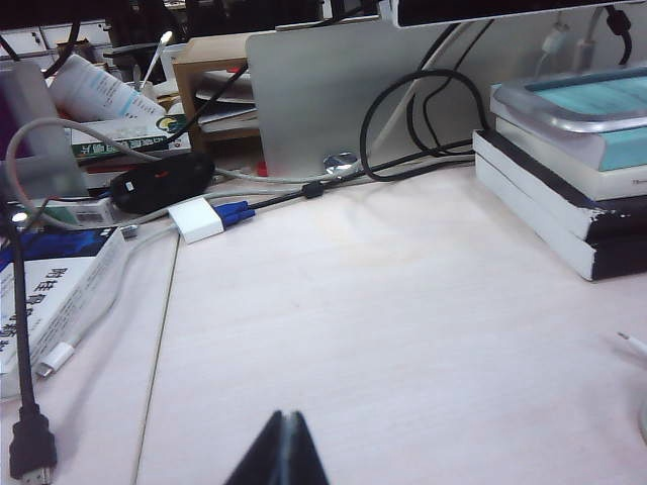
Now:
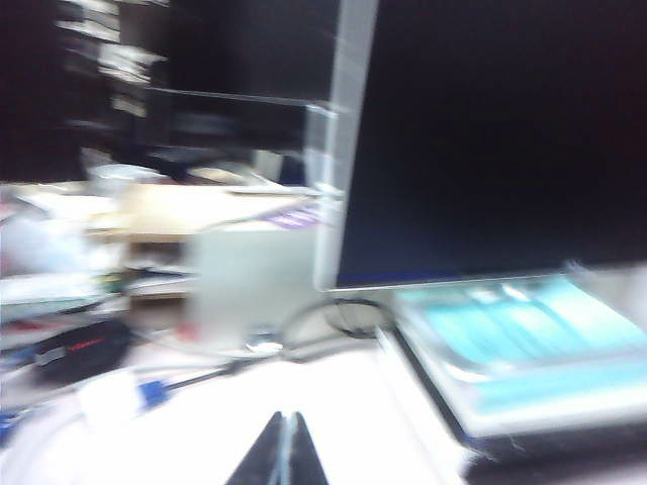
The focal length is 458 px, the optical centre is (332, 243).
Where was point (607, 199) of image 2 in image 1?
out of view
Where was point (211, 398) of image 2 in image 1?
[293, 215]
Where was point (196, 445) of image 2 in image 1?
[282, 248]
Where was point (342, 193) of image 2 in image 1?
out of view
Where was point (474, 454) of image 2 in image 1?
[599, 212]
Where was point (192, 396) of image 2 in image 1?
[274, 214]
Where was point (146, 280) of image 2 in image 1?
[211, 116]
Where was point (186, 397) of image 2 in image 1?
[268, 216]
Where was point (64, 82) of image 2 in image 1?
out of view
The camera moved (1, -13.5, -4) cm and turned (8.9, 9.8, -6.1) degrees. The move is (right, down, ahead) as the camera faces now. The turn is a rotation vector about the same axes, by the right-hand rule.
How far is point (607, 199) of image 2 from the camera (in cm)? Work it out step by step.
Same point in image 1: out of view, so can't triangulate
Depth by eye ≈ 44.3 cm
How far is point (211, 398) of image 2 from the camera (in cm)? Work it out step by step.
Same point in image 1: (293, 215)
Lens distortion: small
Corrected for the turn = (293, 215) rotated by (-8.9, -9.8, 6.1) degrees = (211, 278)
Disparity in y = 278 - 398 = -120 px
Pixels from centre = 278 - 243 = 35 px
Depth = (focal length * move down - pixels from centre * move ahead) / disparity = (458 * (-13.5) - 35 * (-4)) / (-120) = (-6183 - (-140)) / (-120) = -6043 / (-120) = 50.4 cm
